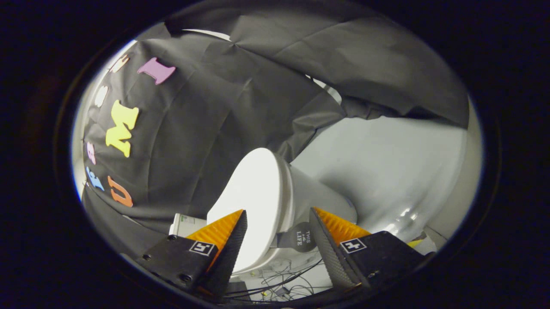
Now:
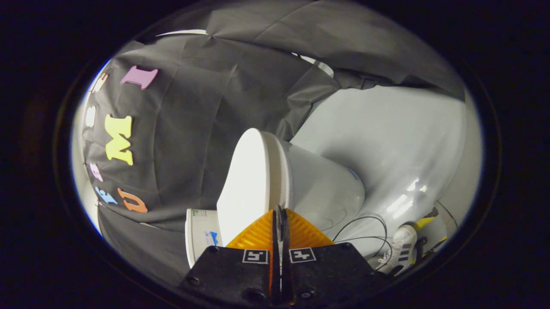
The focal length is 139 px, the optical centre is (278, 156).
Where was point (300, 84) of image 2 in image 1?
[308, 109]
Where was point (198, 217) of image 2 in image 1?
[185, 223]
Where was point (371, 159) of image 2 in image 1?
[366, 188]
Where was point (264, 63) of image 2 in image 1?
[277, 82]
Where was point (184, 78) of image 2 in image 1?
[198, 83]
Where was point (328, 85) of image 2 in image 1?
[334, 112]
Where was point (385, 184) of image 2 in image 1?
[377, 212]
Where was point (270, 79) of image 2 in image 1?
[280, 100]
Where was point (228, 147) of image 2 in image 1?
[228, 162]
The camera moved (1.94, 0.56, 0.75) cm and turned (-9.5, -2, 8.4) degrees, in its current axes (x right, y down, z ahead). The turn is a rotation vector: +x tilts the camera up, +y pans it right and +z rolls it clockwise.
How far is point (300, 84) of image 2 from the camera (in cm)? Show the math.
Match in image 1: (308, 109)
Lens distortion: too large to triangulate
Depth by eye ≈ 75.5 cm
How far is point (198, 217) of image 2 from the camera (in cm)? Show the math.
Match in image 1: (185, 223)
Lens distortion: too large to triangulate
Depth by eye ≈ 47.8 cm
